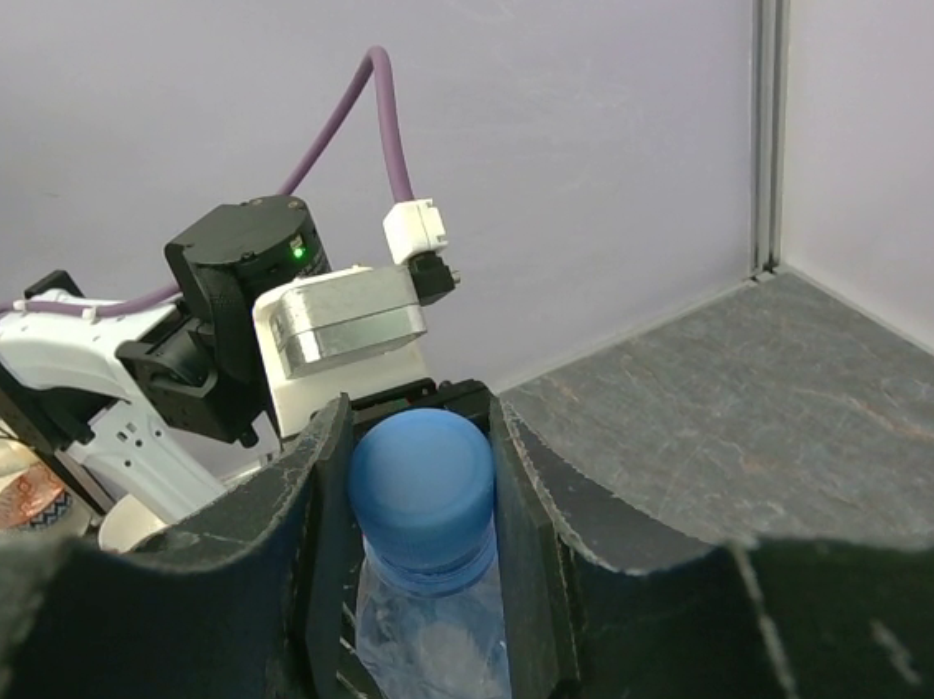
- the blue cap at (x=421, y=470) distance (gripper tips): 21 millimetres.
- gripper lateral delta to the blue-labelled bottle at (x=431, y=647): 2 millimetres to the right.
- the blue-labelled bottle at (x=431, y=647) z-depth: 182 millimetres.
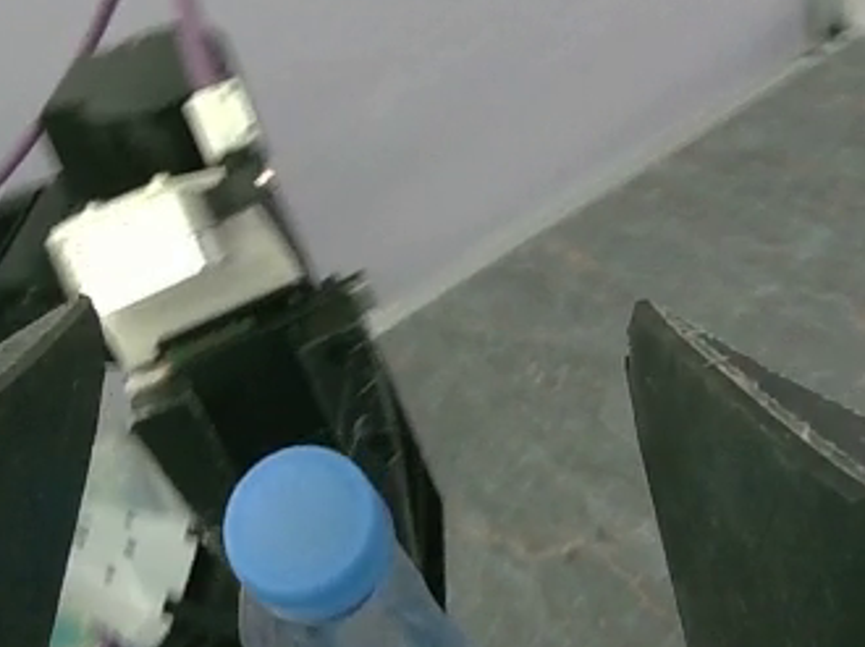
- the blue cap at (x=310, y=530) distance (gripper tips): 88 millimetres.
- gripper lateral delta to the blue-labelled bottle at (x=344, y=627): 6 millimetres to the left.
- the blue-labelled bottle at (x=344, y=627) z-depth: 226 millimetres.
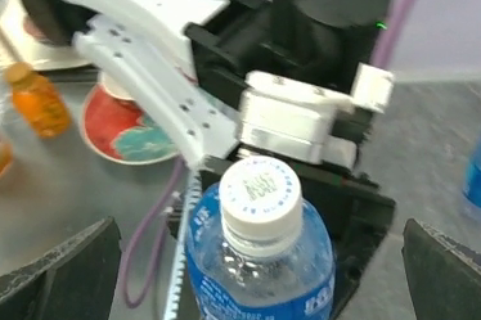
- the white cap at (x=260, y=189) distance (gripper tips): 31 millimetres.
